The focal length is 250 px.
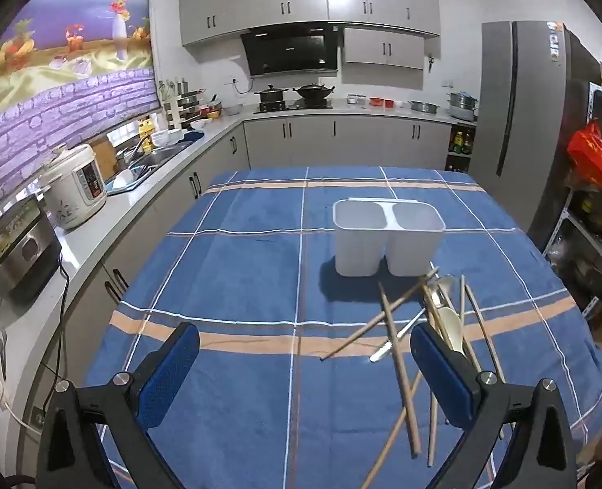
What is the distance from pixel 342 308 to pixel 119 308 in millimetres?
346

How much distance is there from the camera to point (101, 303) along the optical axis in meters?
0.54

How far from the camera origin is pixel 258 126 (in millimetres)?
2038

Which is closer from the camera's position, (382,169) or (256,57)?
(382,169)

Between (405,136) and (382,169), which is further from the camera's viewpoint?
(405,136)

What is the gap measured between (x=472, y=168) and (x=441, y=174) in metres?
1.53

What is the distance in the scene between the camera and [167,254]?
0.43 meters

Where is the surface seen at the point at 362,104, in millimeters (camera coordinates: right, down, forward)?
(641, -1490, 2280)

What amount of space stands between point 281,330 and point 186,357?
0.22 metres

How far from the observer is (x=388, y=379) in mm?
233

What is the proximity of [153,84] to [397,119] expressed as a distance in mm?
2068

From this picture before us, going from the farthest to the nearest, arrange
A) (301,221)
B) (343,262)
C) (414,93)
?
(414,93)
(301,221)
(343,262)

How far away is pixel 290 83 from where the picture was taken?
2.22 metres

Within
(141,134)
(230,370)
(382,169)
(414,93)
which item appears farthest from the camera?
(414,93)

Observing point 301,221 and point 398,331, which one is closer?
point 398,331

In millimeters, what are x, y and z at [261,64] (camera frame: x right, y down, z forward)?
(-400, -1800, 1991)

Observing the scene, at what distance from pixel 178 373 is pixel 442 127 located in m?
2.58

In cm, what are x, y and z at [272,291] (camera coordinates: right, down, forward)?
(-4.1, 6.6, 34.9)

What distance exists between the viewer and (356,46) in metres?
1.72

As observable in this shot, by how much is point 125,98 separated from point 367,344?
1.82m

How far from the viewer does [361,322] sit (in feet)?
0.98

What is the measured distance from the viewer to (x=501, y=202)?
1.36m

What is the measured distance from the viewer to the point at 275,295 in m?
0.34
